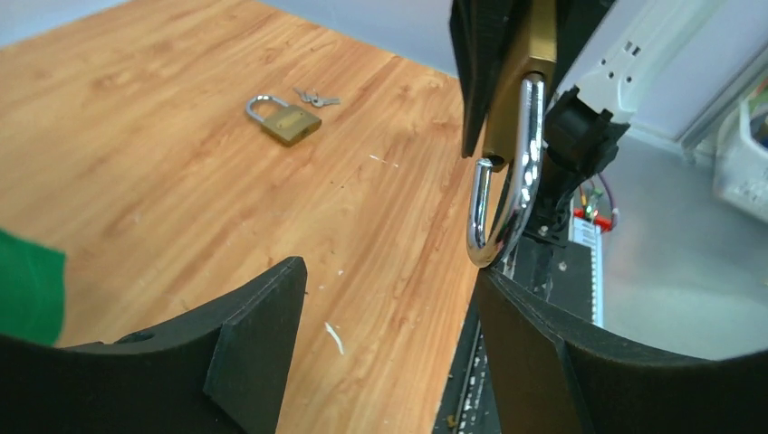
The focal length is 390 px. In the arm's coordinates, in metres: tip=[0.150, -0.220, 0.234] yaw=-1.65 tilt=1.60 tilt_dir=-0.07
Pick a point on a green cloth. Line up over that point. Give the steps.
Green cloth: pixel (30, 262)
Where the gripper would land: (342, 425)
Gap right in the picture ≈ -0.179 m
Gap up in the picture ≈ 0.029 m
Picture right, in the arm's axes = (cos(yaw), sin(yaw)) = (cos(-1.65), sin(-1.65)) = (-0.079, -0.997)
Picture up, in the arm's axes = (-sin(yaw), cos(yaw)) = (0.997, -0.079)
Move = gap right × picture right + gap up × picture up = -0.179 × (-0.079, -0.997) + 0.029 × (0.997, -0.079) = (0.043, 0.176) m
Target = tip + move = (0.150, -0.220) + (0.043, 0.176) = (0.193, -0.044) m
Distance to move = √(0.043² + 0.176²) = 0.181 m
Already lined up (within 0.02 m)? 0.181 ≥ 0.02, so no
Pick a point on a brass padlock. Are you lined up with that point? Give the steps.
Brass padlock: pixel (292, 122)
Where the gripper would land: (342, 425)
Gap right in the picture ≈ -0.107 m
Gap up in the picture ≈ 0.358 m
Picture right, in the arm's axes = (cos(yaw), sin(yaw)) = (cos(-1.65), sin(-1.65)) = (-0.079, -0.997)
Picture up, in the arm's axes = (-sin(yaw), cos(yaw)) = (0.997, -0.079)
Move = gap right × picture right + gap up × picture up = -0.107 × (-0.079, -0.997) + 0.358 × (0.997, -0.079) = (0.365, 0.078) m
Target = tip + move = (0.150, -0.220) + (0.365, 0.078) = (0.515, -0.142) m
Distance to move = √(0.365² + 0.078²) = 0.373 m
Lined up (within 0.02 m)? 0.373 ≥ 0.02, so no
